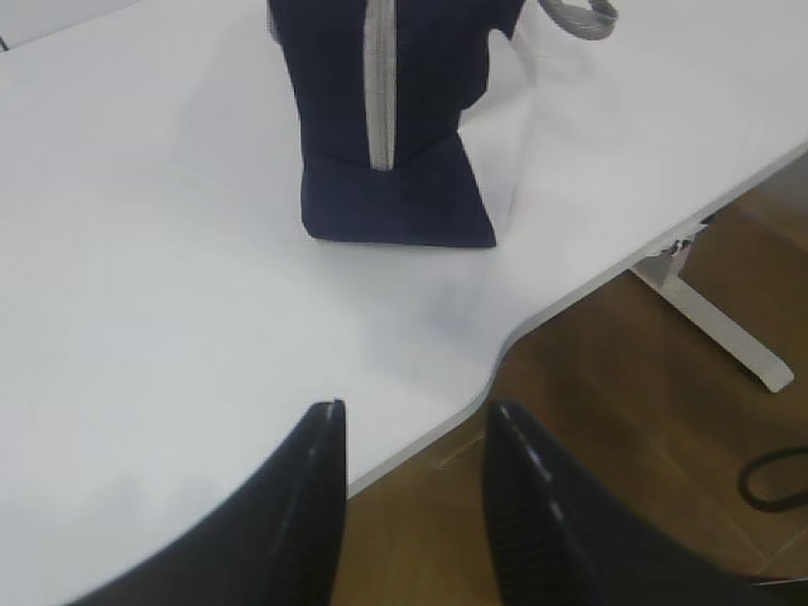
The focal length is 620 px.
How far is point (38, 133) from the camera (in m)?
0.556
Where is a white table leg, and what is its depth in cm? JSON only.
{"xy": [660, 270], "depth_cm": 135.1}
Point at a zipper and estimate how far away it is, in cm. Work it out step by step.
Pixel: (374, 81)
Edge pixels: (364, 85), (395, 85)
Apparent size = 395 − 364 = 31 px
Real size ≈ 1.7 cm
Distance from the camera = focal length × real size / apparent size = 620 × 1.7 / 31 = 34.0 cm
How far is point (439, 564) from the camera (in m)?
1.061
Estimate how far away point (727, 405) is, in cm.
120.4
